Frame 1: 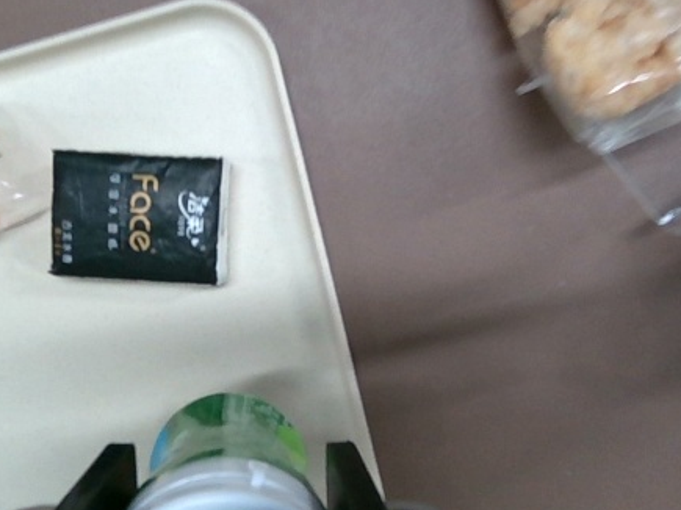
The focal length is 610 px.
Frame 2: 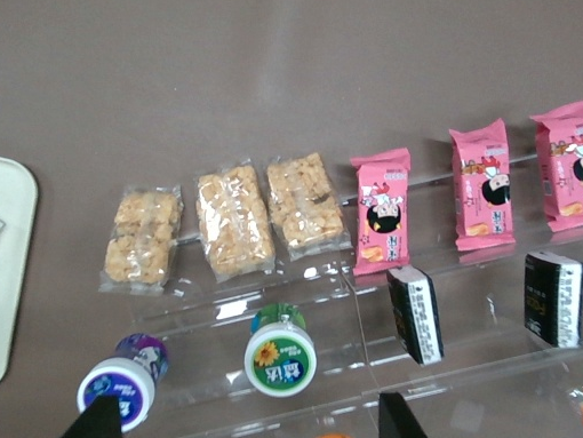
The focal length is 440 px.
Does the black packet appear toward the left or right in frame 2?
right
